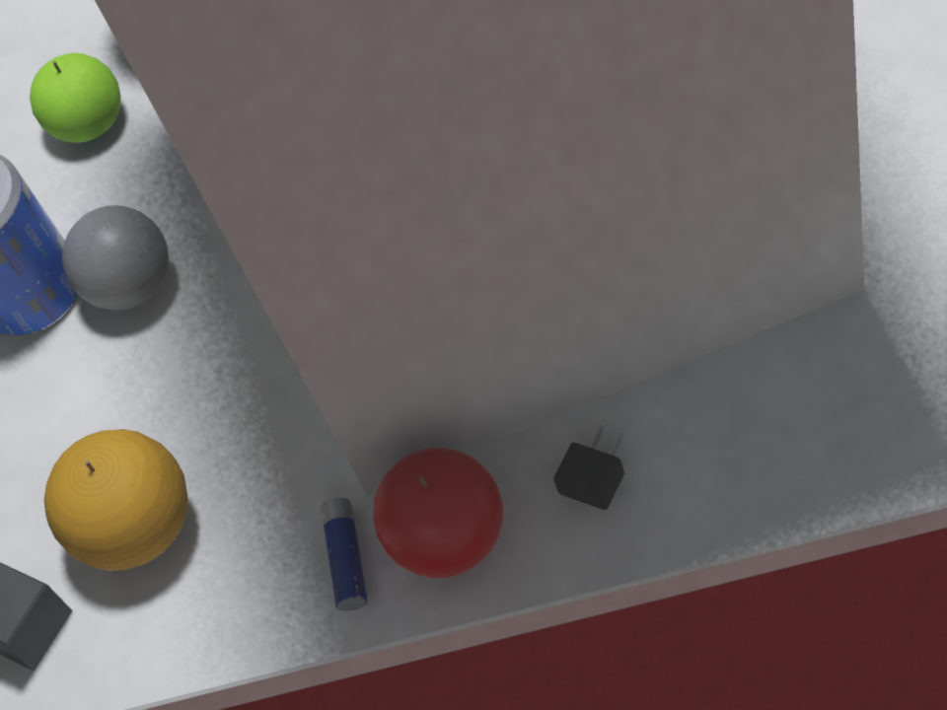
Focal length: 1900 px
Along the viewing axis, the point at [453, 296] lies beyond the point at [414, 74] by 14.6 centimeters.
In camera coordinates, the ball @ [115, 257] has a depth of 118.0 centimeters.
The plug @ [590, 473] has a depth from the camera of 108.2 centimeters.
The real-world distance between the point at [1, 271] and the battery @ [343, 554] is approximately 28.6 centimeters.
The battery @ [343, 554] lies at roughly 109.0 centimeters from the camera.
